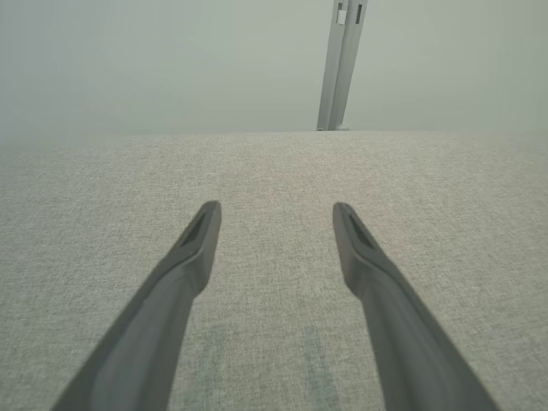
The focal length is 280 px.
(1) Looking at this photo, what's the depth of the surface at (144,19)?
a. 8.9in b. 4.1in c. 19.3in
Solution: c.
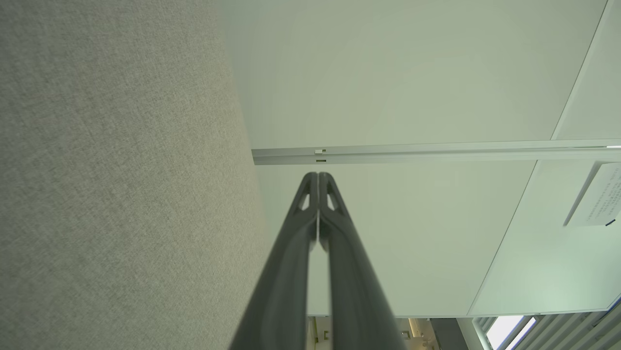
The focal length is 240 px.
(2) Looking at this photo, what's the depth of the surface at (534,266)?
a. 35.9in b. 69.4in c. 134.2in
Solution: a.
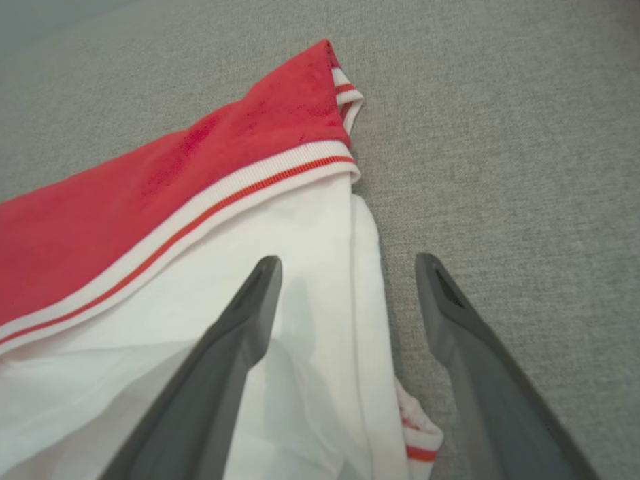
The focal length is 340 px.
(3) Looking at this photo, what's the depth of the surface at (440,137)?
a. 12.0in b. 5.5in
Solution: b.
